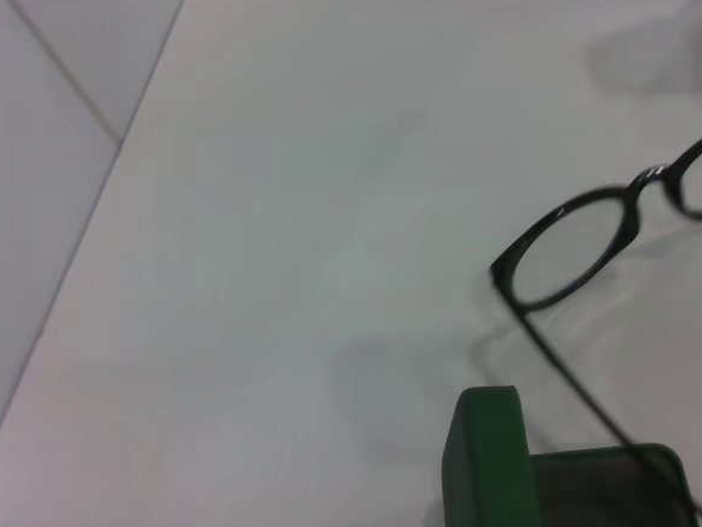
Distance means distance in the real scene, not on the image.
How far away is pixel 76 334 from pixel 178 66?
21.7 centimetres

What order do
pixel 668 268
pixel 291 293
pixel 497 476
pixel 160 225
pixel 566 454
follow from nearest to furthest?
pixel 497 476 < pixel 566 454 < pixel 668 268 < pixel 291 293 < pixel 160 225

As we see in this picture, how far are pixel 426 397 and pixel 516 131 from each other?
0.510 ft

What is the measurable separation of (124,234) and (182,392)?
12.3 cm

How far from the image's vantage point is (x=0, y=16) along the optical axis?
374 millimetres

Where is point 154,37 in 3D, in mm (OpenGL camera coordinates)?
(-138, 158, -512)

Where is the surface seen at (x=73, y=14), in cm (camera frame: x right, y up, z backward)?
(-16.2, 14.6, -42.9)

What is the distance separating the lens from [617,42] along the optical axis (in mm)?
396

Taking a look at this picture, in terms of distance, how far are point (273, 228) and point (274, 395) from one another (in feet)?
0.33

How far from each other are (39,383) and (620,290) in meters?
0.29

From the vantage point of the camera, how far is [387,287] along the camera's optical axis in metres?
0.35

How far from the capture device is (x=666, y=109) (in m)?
0.36

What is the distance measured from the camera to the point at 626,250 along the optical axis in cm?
32.0

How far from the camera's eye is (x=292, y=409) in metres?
0.32

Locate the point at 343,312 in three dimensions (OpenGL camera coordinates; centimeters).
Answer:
(-0.3, -2.4, -34.7)

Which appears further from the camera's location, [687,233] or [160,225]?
[160,225]

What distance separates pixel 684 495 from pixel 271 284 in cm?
20.8

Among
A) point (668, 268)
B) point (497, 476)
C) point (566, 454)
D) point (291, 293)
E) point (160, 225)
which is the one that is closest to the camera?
point (497, 476)

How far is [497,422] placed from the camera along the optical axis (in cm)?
20.9

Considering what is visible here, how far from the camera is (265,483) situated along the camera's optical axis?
30.6 cm

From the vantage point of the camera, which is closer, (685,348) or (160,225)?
(685,348)

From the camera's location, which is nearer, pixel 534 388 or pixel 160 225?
pixel 534 388

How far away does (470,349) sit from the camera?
315mm
